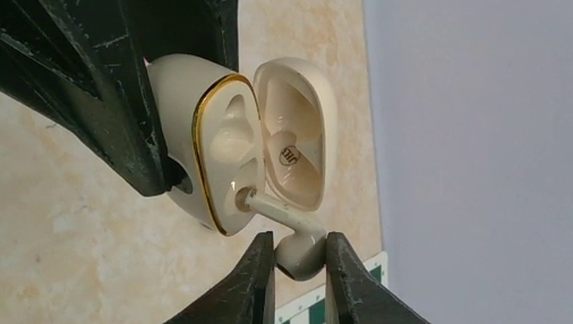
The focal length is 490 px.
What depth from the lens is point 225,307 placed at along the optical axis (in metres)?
0.086

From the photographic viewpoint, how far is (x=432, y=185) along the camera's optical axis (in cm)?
71.5

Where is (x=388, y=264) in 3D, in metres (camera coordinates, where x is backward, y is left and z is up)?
(-0.803, -0.171, -0.170)

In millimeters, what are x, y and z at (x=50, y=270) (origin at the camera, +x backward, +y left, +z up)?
(-384, 181, -83)

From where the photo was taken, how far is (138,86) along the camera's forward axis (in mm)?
110

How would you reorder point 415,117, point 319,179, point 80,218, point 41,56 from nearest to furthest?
1. point 41,56
2. point 319,179
3. point 80,218
4. point 415,117

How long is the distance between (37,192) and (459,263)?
22.85 inches

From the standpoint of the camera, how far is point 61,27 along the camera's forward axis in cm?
9.0

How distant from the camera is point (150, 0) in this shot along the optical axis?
130 millimetres

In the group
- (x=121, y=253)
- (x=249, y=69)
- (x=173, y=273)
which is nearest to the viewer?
(x=121, y=253)

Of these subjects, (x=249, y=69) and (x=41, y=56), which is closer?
(x=41, y=56)

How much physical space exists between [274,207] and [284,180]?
1.2 centimetres

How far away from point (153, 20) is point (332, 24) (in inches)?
20.48

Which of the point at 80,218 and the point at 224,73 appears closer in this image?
the point at 224,73

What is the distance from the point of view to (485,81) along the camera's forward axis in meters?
0.623

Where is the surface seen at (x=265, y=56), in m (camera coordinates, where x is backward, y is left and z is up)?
(-0.539, 0.022, 0.115)

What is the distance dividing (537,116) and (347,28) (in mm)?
268

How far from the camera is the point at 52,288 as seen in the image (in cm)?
38.6

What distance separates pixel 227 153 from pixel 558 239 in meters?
0.625

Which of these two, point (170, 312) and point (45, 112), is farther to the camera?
point (170, 312)

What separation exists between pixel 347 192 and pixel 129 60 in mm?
595

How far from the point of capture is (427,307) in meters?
0.782

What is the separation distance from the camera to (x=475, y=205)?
0.680 meters
